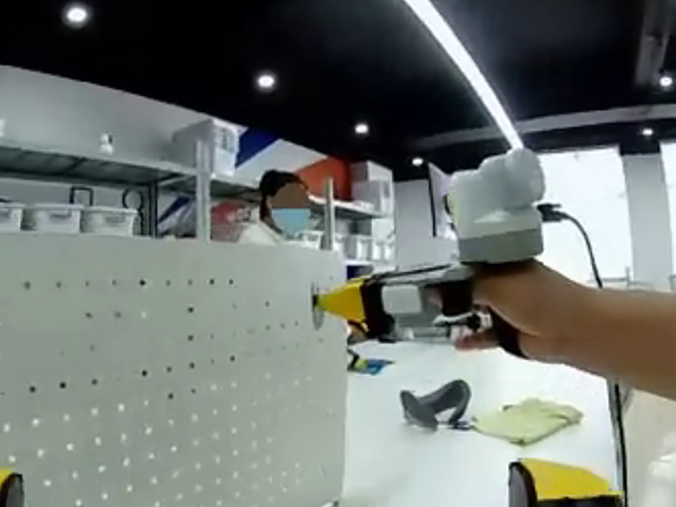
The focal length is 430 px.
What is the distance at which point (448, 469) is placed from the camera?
67.1 cm

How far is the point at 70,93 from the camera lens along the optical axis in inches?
96.93

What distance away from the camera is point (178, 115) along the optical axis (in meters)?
3.331

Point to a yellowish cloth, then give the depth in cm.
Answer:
[525, 422], 83.4 cm

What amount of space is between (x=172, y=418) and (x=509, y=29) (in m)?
3.708

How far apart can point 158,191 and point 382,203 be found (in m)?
2.666

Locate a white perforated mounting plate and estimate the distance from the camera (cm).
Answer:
(7,403), 22.2 cm

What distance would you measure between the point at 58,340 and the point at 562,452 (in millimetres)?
815

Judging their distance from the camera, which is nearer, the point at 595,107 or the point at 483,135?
the point at 595,107

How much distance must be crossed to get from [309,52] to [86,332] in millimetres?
3534

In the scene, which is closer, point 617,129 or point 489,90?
point 489,90

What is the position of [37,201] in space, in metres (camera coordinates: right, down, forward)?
(-1.885, -0.358, 2.251)

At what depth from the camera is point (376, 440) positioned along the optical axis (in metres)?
0.825

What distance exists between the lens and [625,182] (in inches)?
184.19

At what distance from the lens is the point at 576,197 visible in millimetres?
5014

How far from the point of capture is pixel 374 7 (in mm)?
2808

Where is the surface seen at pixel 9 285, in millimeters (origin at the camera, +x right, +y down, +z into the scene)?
(-224, 20, 234)

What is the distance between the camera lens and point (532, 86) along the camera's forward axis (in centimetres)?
400.5

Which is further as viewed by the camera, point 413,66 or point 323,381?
point 413,66
